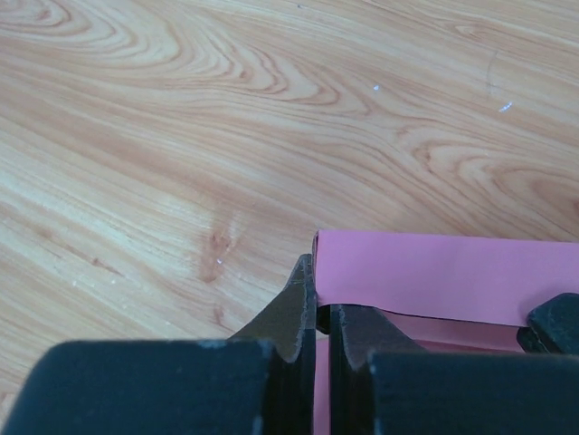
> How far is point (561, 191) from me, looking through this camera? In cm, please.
16.6
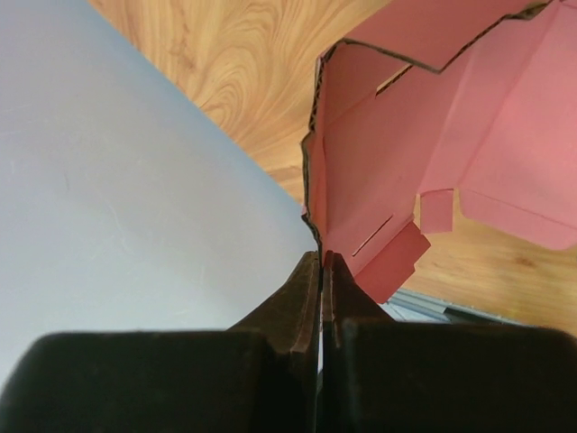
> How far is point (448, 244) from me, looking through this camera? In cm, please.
35.6
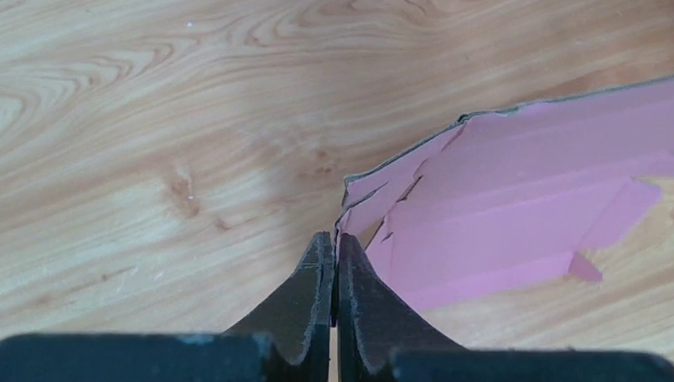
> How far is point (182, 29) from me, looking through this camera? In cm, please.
33.0
